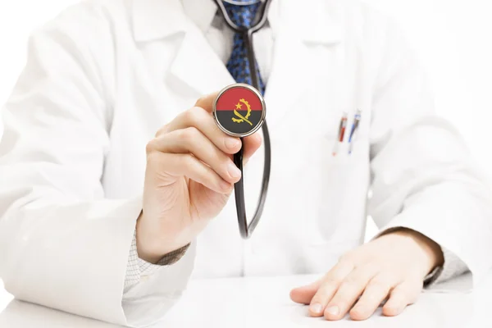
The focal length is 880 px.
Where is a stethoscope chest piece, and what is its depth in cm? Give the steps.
Position in the image: (239, 110)
Opposite edges: (234, 84), (244, 136)
Span in the image = sqrt((244 - 234)**2 + (136 - 84)**2) = 53 px
Real span ~ 4.6 cm
Distance = focal length * real span / span in the image = 880 * 4.6 / 53 = 76.4 cm
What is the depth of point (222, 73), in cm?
109.1
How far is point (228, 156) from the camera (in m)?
0.779
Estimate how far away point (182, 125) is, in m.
0.798
